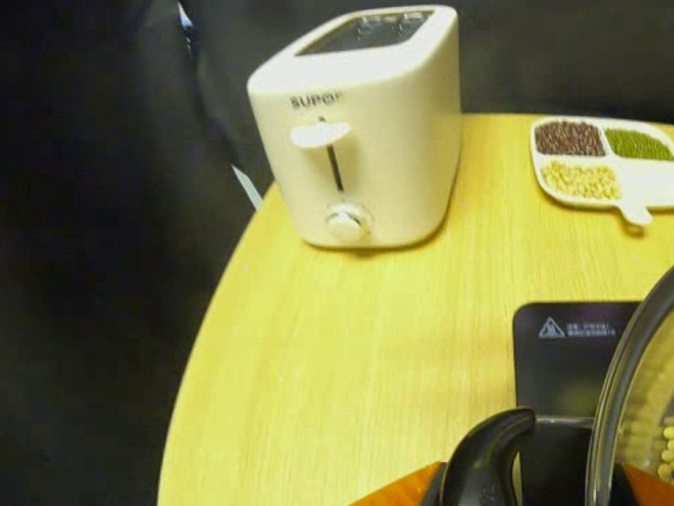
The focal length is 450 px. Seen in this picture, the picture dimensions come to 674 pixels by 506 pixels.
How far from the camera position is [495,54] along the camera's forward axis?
1.311 ft

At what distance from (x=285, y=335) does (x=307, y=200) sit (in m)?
0.107

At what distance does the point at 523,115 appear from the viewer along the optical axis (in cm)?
44.4

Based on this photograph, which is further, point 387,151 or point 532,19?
point 532,19

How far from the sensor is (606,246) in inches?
11.35

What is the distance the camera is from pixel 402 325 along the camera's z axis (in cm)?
28.8

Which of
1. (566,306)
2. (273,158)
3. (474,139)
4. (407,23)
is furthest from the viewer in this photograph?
(474,139)

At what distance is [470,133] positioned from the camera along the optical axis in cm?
44.1

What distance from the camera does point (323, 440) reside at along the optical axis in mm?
245

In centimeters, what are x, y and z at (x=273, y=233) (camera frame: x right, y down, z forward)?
(-5.8, -1.9, 39.2)

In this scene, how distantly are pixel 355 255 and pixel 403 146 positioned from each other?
0.112 m

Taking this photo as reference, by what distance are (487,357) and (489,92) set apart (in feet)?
1.120

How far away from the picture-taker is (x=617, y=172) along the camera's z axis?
12.89 inches

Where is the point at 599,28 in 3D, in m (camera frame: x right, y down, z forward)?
(0.227, -0.269, 0.331)

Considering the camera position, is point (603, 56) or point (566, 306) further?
point (603, 56)

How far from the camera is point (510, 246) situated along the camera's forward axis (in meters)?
0.313

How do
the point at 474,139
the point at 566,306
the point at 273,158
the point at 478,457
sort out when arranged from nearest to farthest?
1. the point at 478,457
2. the point at 566,306
3. the point at 273,158
4. the point at 474,139

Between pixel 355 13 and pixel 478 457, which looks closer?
pixel 478 457

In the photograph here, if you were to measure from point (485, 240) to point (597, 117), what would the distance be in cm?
25.8

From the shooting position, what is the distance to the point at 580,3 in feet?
1.043

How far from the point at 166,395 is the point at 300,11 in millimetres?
497

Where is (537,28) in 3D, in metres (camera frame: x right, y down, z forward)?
(0.170, -0.265, 0.358)

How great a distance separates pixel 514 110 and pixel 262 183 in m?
0.344
